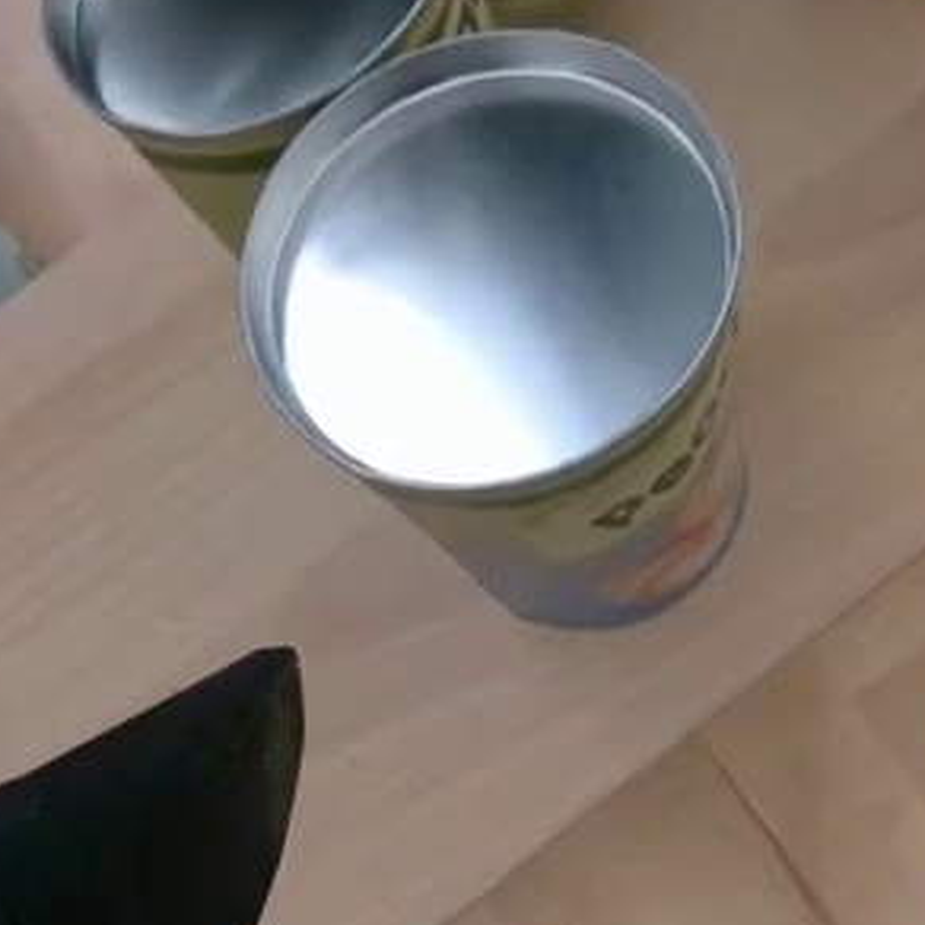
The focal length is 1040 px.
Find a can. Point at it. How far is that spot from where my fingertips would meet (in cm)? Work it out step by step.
Where the fingertips would meet: at (650, 683), depth ≈ 10.9 cm
Can: at (494, 309), depth ≈ 13.5 cm
Forward = object depth − fingertip depth = 13.5 − 10.9 = 2.6 cm
Right of the fingertips ≈ -1.8 cm
Down from the fingertips ≈ -4.4 cm
Straight-line distance = √(forward² + right² + down²) = √(2.6² + (-1.8)² + (-4.4)²) = 5.4 cm
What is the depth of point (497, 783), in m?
0.214
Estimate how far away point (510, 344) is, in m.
0.133
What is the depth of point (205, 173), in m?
0.154
